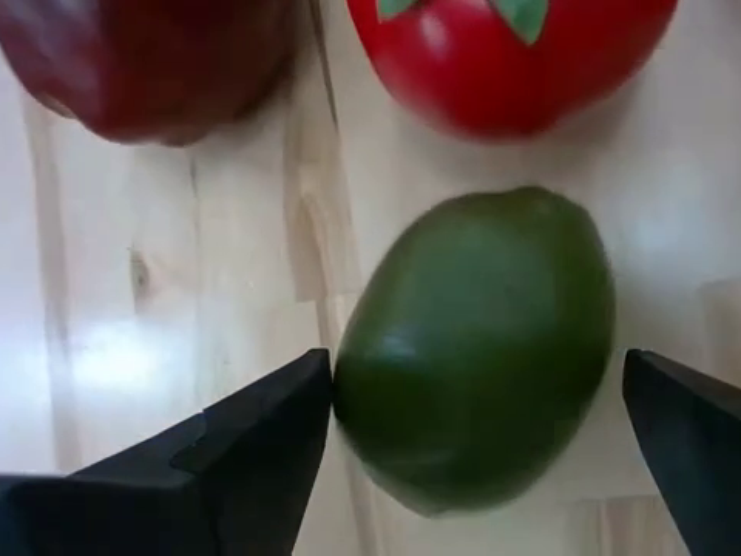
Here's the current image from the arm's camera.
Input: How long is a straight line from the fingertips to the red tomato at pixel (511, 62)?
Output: 2.4 in
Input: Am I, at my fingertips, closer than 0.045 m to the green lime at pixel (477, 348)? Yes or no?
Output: yes
